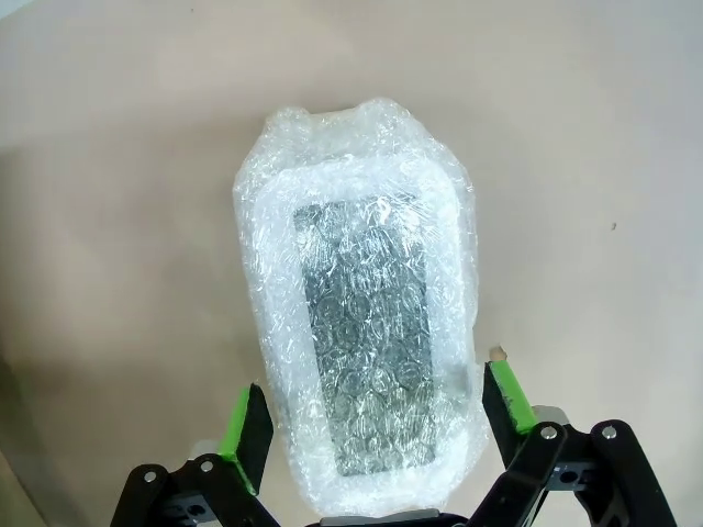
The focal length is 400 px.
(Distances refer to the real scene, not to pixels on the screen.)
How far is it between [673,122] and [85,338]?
14.55 inches

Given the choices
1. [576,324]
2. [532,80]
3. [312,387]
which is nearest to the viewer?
[312,387]

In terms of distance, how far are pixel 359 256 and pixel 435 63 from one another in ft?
0.342

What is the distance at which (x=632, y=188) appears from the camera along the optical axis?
18.3 centimetres

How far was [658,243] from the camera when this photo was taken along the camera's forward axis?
191 mm

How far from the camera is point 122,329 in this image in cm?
18.1

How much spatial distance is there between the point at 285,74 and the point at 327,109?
0.084ft

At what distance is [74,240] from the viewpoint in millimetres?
170

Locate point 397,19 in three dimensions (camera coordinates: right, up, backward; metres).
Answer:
(0.021, 0.115, -0.159)

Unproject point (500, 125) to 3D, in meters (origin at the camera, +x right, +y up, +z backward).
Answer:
(0.071, 0.067, -0.173)

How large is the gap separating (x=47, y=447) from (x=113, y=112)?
8.80 inches

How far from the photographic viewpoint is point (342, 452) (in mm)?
145

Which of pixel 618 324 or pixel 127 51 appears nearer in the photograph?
pixel 127 51

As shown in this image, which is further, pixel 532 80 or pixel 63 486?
pixel 63 486

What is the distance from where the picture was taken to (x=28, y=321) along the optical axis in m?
0.177

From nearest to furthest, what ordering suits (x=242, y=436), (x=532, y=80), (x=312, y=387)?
1. (x=242, y=436)
2. (x=312, y=387)
3. (x=532, y=80)

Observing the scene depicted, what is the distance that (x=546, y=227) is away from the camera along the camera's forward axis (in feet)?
0.604

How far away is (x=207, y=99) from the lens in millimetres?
162

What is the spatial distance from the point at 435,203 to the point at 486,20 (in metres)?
0.113

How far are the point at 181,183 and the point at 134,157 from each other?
29 mm

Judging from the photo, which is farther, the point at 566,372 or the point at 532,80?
the point at 566,372

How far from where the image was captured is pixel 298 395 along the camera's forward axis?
13.9 centimetres

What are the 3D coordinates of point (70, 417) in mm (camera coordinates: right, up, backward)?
(-175, -94, -191)
